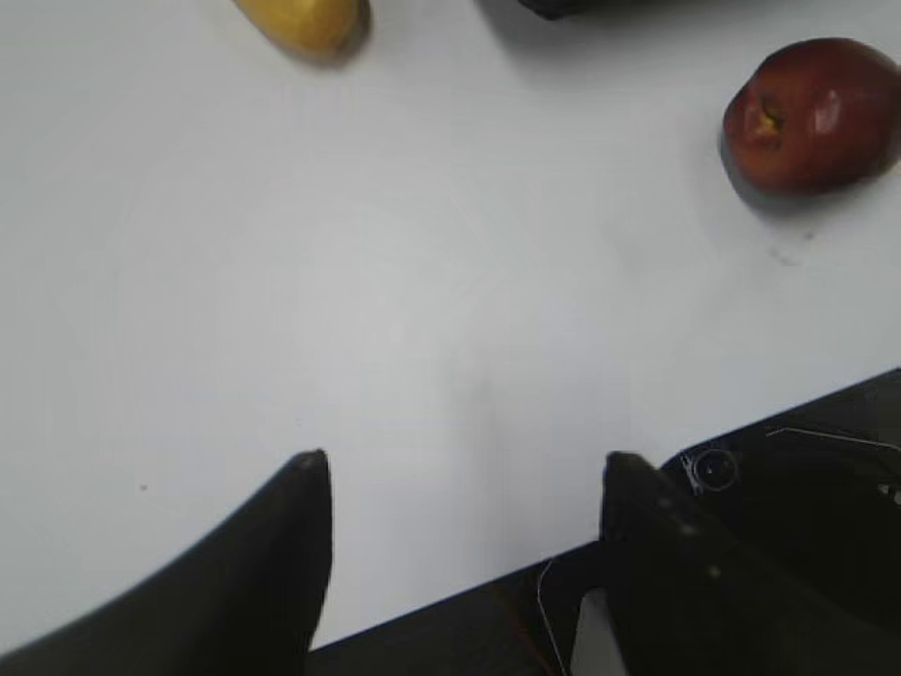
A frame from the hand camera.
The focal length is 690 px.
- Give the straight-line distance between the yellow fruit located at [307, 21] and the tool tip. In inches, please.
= 11.8
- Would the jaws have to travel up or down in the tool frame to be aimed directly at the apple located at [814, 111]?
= up
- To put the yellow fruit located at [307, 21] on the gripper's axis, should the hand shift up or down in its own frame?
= up
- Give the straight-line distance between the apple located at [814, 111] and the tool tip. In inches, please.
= 10.3
